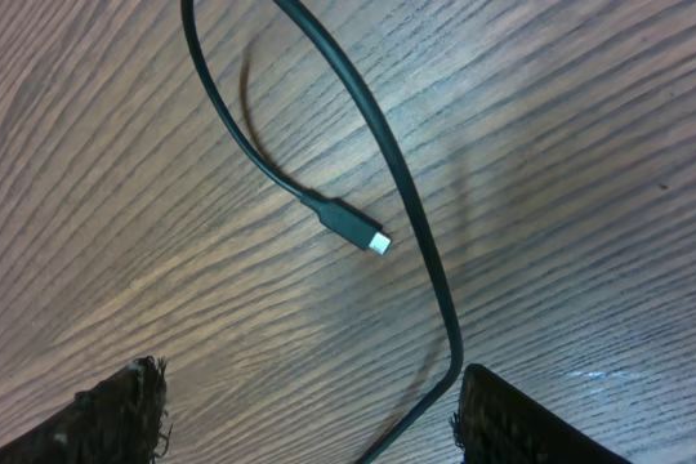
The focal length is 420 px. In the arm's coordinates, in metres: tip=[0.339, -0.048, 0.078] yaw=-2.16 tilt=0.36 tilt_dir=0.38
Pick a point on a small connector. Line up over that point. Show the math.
Small connector: at (342, 218)
Spot straight below the gripper: (380, 268)
Offset right in the image ≈ -0.016 m
Offset up in the image ≈ 0.021 m
Image right, in the arm's axes = (cos(yaw), sin(yaw)) = (cos(-2.16), sin(-2.16)) = (-0.556, -0.831)
Image up, in the arm's axes = (-sin(yaw), cos(yaw)) = (0.831, -0.556)
Move = offset right · image right + offset up · image up = -0.016 · (-0.556, -0.831) + 0.021 · (0.831, -0.556) = (0.026, 0.002) m
New position = tip + move = (0.339, -0.048) + (0.026, 0.002) = (0.365, -0.046) m
Distance to move = √(0.026² + 0.002²) = 0.026 m
Lined up to begin with (within 0.02 m)? 0.026 ≥ 0.02, so no
